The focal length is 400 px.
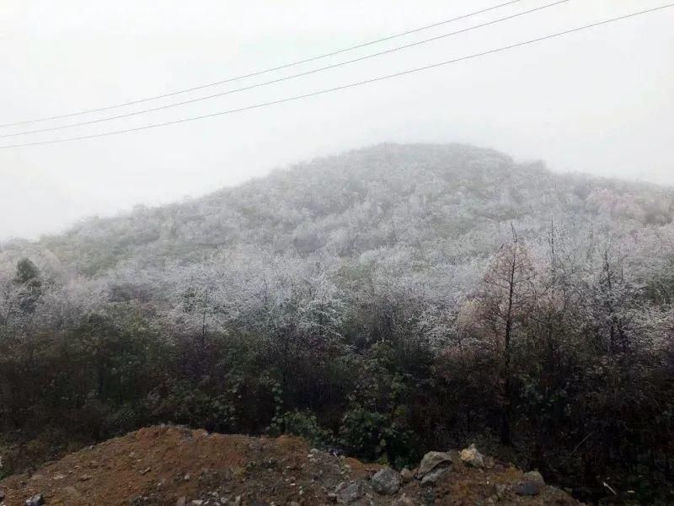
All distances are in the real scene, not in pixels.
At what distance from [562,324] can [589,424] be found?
2464 millimetres

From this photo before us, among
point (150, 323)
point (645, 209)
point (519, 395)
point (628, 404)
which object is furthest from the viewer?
point (645, 209)

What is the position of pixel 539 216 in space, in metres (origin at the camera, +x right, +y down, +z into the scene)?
(16.44, -2.97, 32.34)

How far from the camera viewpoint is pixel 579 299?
35.4 feet

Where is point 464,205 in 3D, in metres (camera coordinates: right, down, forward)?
(12.11, -4.52, 37.81)

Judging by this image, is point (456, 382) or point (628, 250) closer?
point (456, 382)

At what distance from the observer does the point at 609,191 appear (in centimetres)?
3578

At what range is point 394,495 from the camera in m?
6.05

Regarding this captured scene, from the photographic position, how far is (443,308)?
45.6 ft

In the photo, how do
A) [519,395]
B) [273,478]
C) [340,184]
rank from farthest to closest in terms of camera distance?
1. [340,184]
2. [519,395]
3. [273,478]

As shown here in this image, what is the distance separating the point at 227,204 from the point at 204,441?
3612 centimetres

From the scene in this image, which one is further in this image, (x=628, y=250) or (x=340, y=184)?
(x=340, y=184)

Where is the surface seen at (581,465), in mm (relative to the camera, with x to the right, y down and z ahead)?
(4726, 4091, 7695)

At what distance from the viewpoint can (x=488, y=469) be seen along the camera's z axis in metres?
6.20

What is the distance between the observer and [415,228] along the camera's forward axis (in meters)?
33.0

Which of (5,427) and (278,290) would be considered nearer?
(5,427)

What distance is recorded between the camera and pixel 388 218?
37000 mm

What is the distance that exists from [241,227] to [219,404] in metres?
28.0

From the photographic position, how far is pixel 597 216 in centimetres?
3083

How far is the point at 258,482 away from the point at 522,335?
714 cm

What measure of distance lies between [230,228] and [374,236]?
13029 mm

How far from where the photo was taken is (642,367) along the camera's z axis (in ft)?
27.3

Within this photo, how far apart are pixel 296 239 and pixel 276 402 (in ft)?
78.8
